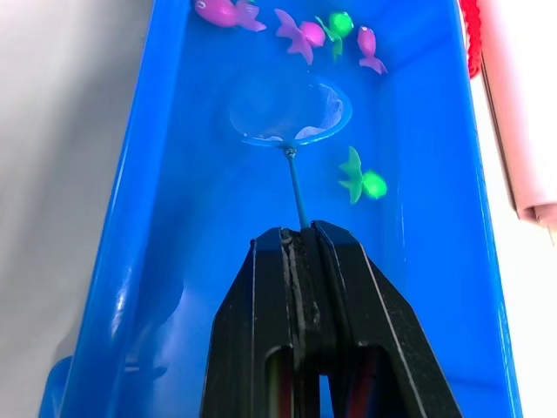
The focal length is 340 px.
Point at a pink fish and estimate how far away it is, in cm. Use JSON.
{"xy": [308, 37], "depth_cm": 22.3}
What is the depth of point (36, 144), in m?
0.157
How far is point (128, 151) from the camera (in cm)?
8.7
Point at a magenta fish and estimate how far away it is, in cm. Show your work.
Pixel: (366, 37)
Edges: (359, 29), (373, 69)
Size in pixels = √((373 - 359)² + (69 - 29)²) = 42 px
True size ≈ 3.0 cm
Depth = focal length · true size / size in pixels = 340 · 3.0 / 42 = 24.3 cm
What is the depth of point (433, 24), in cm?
22.3
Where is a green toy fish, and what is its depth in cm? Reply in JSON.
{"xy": [341, 25], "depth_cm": 23.7}
